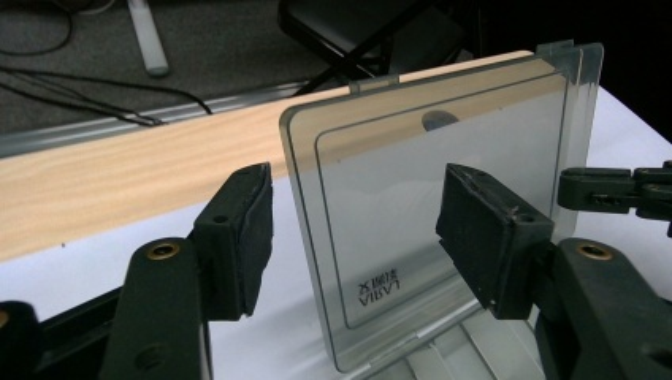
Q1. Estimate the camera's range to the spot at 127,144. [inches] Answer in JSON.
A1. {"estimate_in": 11.3}

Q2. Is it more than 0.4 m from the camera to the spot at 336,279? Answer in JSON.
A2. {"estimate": false}

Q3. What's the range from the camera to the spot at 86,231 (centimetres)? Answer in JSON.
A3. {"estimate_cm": 24.1}

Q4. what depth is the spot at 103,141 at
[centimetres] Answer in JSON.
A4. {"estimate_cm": 28.3}

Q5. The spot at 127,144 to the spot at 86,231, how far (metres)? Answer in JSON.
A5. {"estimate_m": 0.081}

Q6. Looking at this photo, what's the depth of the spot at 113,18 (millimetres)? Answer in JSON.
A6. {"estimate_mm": 1292}

